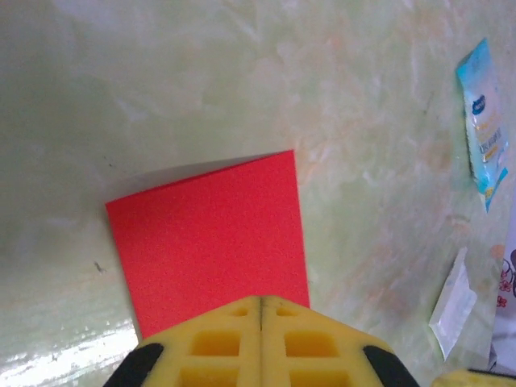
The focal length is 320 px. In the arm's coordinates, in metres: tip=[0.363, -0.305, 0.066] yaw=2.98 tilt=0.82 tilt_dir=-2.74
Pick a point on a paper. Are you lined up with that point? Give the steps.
Paper: pixel (210, 233)
Going straight down, the gripper lands at: (181, 253)
Error right in the image ≈ 0.014 m
Error up in the image ≈ 0.007 m
Image right, in the arm's axes = (cos(yaw), sin(yaw)) = (cos(2.98), sin(2.98)) = (-0.987, 0.161)
Image up, in the arm's axes = (-sin(yaw), cos(yaw)) = (-0.161, -0.987)
Move = error right × image right + error up × image up = 0.014 × (-0.987, 0.161) + 0.007 × (-0.161, -0.987) = (-0.015, -0.005) m
Goal = tip + move = (0.363, -0.305) + (-0.015, -0.005) = (0.348, -0.310) m
Distance to move = √((-0.015)² + (-0.005)²) = 0.016 m
Lined up (within 0.02 m)? 0.016 < 0.02, so yes
